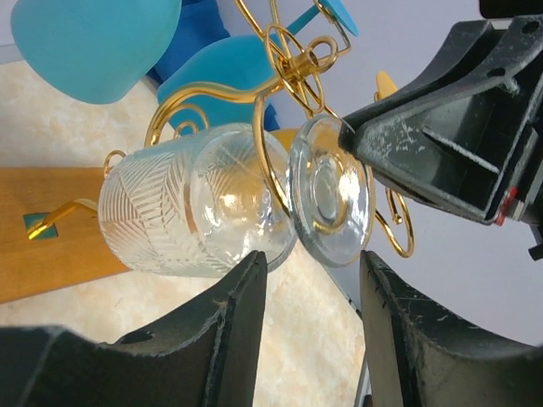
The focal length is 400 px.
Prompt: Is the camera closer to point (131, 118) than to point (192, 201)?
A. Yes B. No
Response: B

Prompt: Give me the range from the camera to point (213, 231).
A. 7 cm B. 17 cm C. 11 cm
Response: B

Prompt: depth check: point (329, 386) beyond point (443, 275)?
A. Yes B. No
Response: B

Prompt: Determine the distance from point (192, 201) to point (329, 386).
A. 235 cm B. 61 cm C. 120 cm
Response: B

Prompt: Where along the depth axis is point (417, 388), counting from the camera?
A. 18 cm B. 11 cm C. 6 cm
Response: C

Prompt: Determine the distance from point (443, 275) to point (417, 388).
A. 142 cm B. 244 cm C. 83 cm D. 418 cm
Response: C

